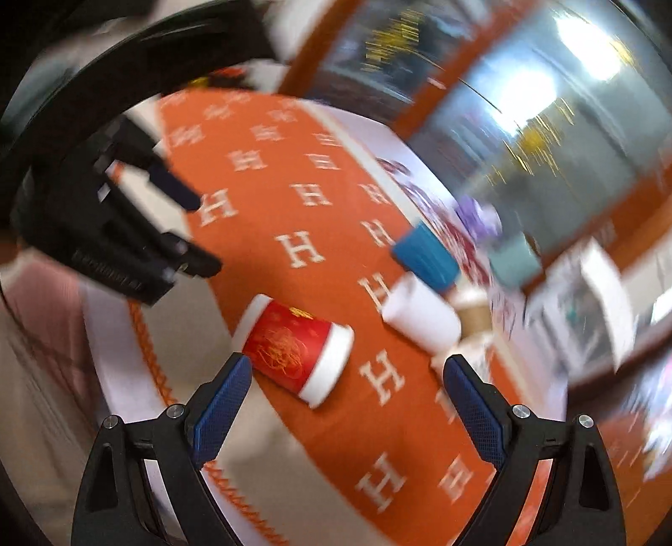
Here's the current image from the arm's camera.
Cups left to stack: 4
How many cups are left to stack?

4 cups

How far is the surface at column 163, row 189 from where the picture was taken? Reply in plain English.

Roughly 0.159 m.

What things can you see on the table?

Several cups and a patterned tablecloth

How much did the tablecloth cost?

I can't tell the tablecloth's price from the photo.

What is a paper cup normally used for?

It is normally used for holding a drink.

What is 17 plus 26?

43

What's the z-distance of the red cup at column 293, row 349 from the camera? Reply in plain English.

I'd estimate 0.179 m.

